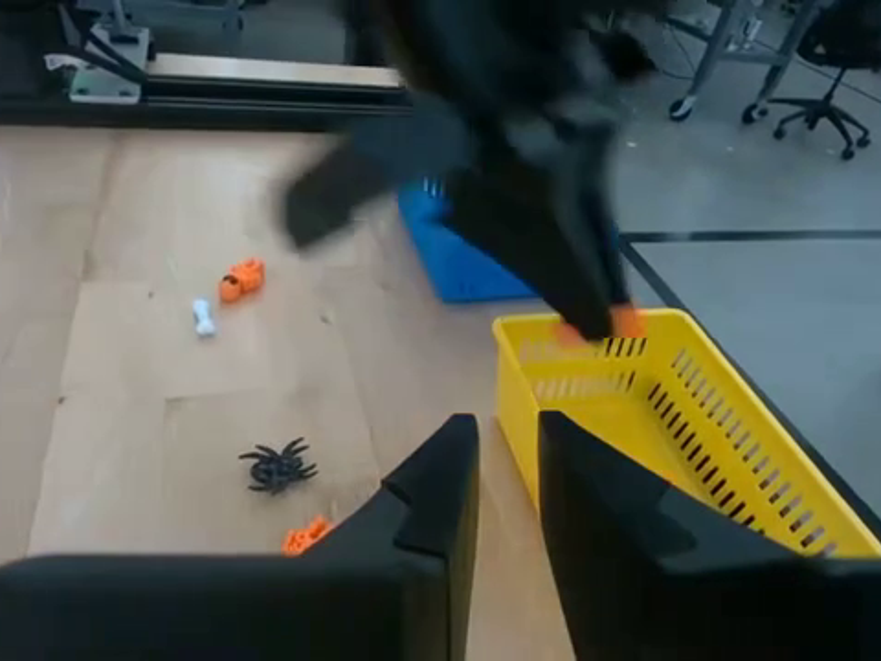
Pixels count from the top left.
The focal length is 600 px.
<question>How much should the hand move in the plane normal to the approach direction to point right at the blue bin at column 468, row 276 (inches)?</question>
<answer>Right 0.1 inches, down 1.7 inches</answer>
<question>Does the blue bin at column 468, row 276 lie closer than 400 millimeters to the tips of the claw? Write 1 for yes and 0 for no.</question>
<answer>1</answer>
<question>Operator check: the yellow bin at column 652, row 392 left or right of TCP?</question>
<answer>Right</answer>
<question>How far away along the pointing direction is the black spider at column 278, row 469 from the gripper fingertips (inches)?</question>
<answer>5.3 inches</answer>
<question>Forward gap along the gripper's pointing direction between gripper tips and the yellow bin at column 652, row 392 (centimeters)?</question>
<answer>20.3 centimeters</answer>
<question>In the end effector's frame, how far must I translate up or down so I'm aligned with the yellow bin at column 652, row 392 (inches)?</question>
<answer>Down 3.6 inches</answer>
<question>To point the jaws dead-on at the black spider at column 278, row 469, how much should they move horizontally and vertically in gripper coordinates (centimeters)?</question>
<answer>Left 8.7 centimeters, down 9.8 centimeters</answer>
